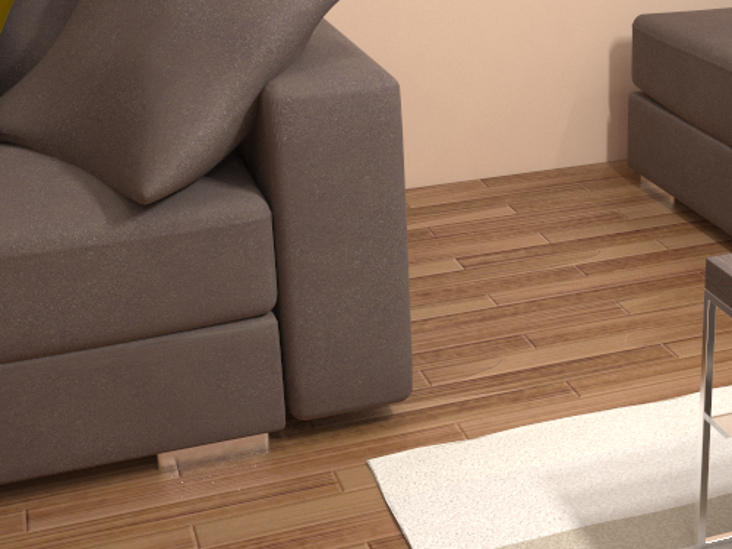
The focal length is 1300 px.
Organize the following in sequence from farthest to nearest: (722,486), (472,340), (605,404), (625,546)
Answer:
(472,340) → (605,404) → (722,486) → (625,546)

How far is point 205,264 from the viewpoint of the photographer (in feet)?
8.15

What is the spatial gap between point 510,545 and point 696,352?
88cm

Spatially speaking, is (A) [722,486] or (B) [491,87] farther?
(B) [491,87]

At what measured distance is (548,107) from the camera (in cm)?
416

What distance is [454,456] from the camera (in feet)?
8.58

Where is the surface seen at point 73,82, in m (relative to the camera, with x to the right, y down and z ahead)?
(-0.58, -0.38, 2.64)

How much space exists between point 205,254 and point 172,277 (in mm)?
75

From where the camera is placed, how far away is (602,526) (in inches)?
92.8

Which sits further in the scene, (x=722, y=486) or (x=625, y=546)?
(x=722, y=486)

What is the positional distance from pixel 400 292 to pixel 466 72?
159cm

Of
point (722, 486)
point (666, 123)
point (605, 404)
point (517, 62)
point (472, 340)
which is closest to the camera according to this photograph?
point (722, 486)

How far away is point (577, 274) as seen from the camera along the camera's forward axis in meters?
3.43

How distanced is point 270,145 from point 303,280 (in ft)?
0.91

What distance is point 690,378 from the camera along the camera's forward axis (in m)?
2.87

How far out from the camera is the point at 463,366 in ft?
9.80

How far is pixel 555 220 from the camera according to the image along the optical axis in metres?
3.81

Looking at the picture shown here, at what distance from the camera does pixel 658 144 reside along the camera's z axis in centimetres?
382

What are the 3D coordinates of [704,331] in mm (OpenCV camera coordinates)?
(561, 96, 2116)

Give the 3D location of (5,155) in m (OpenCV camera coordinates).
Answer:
(-0.72, -0.24, 2.69)

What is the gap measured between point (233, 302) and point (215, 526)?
0.42 m

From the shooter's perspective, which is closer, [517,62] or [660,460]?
[660,460]

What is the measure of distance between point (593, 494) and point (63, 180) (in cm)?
118
